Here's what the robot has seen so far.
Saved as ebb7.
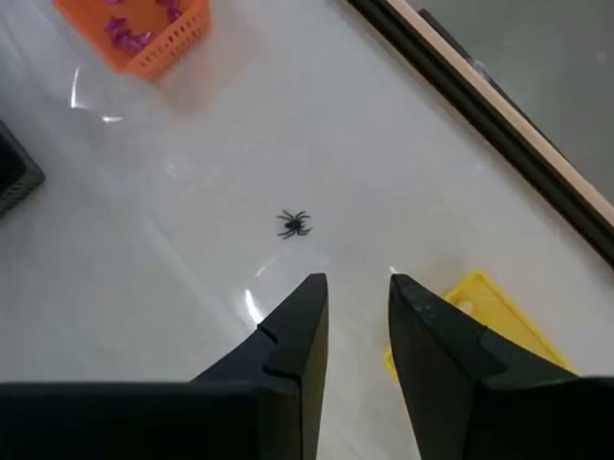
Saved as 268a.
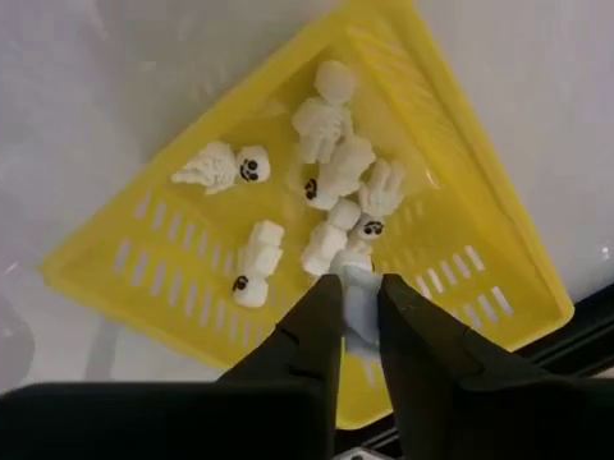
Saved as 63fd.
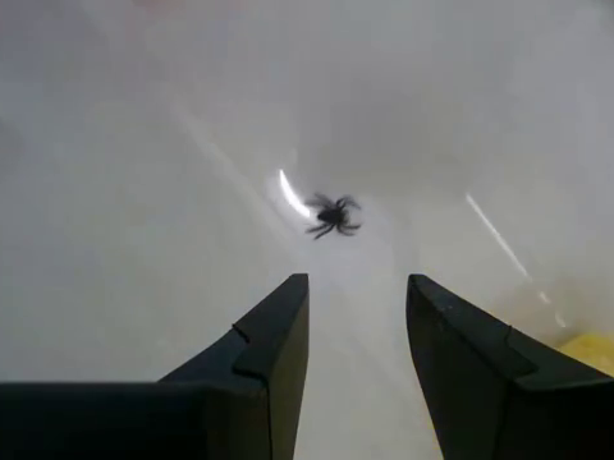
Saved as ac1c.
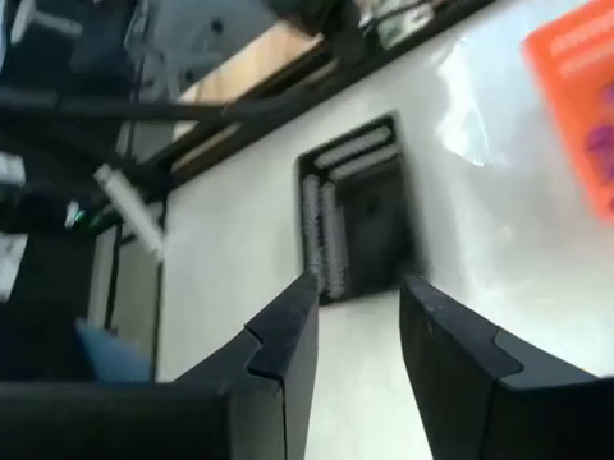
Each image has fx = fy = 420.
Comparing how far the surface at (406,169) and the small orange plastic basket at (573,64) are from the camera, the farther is the surface at (406,169).
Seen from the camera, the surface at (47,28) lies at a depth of 233 centimetres.
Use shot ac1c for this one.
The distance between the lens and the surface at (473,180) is 35 centimetres.
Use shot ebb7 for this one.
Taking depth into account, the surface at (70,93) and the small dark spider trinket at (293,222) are 27 centimetres apart.
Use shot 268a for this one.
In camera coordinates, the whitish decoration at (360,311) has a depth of 10 centimetres.
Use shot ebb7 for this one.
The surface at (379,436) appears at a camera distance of 39 centimetres.
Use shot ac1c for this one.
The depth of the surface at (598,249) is 28 centimetres.
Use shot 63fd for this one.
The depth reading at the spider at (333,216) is 25 centimetres.
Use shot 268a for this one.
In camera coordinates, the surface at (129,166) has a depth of 16 centimetres.
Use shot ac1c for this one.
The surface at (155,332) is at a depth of 57 centimetres.
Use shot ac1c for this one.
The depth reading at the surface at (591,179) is 24 centimetres.
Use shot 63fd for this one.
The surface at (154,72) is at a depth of 25 centimetres.
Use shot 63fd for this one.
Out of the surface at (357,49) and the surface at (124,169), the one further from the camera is the surface at (124,169).
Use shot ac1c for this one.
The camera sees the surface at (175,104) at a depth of 51 centimetres.
